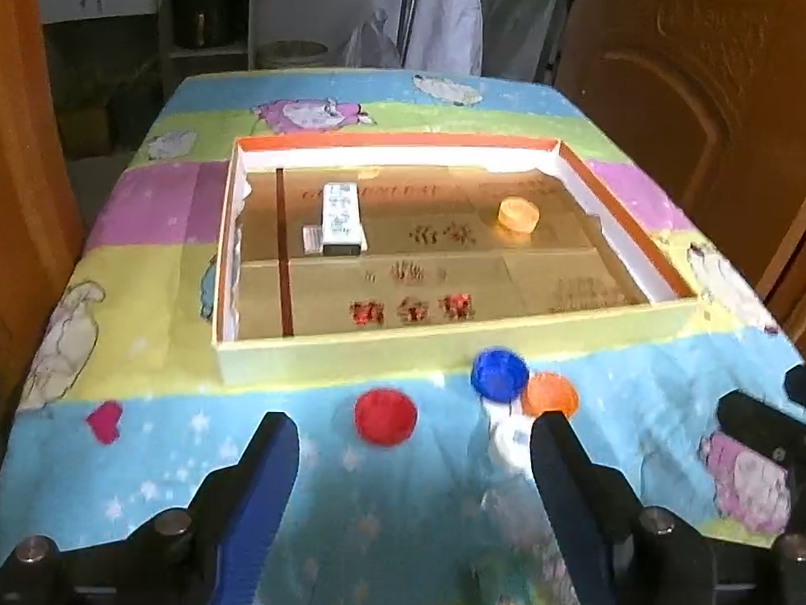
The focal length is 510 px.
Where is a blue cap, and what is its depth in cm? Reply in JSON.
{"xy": [497, 377], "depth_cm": 26.2}
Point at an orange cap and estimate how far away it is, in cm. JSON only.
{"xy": [547, 389], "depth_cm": 25.8}
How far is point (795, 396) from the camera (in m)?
0.185
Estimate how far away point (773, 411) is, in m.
0.148
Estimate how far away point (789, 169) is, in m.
0.545
